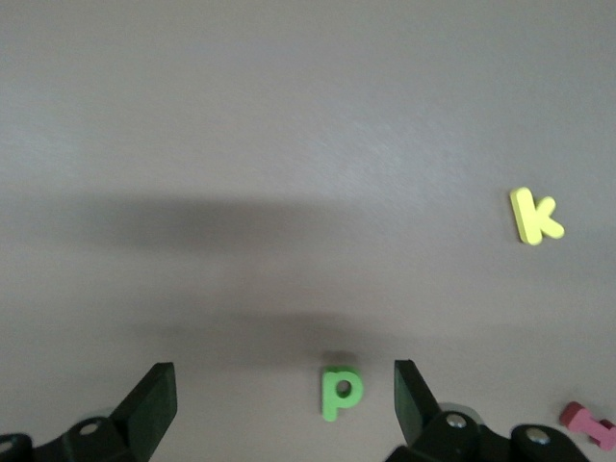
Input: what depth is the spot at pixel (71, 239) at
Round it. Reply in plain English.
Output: Somewhere near 22 cm.
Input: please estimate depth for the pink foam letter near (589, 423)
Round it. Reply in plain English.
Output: 23 cm from the camera.
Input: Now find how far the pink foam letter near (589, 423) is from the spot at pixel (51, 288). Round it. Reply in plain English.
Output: I'd say 34 cm.
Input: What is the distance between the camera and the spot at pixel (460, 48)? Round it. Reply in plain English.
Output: Somewhere near 21 cm.
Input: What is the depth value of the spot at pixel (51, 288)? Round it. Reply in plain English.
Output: Depth: 22 cm.
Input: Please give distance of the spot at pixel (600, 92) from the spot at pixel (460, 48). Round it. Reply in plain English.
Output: I get 9 cm.
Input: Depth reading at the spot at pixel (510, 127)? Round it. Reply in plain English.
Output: About 22 cm from the camera.
